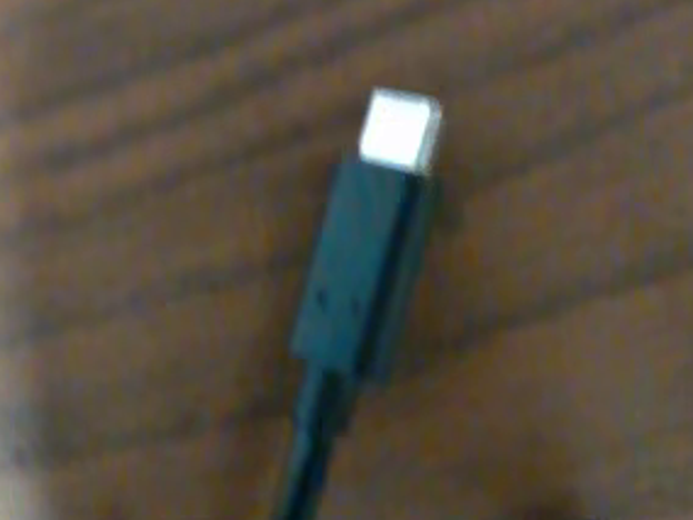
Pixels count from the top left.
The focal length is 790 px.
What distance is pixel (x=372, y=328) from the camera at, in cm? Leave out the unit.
8.8
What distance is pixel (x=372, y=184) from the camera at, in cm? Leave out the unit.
8.7
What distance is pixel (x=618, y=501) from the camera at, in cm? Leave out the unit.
9.5
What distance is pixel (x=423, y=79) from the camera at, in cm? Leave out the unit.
9.0
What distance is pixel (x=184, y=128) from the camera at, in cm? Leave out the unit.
9.0
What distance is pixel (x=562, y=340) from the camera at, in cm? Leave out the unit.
9.3
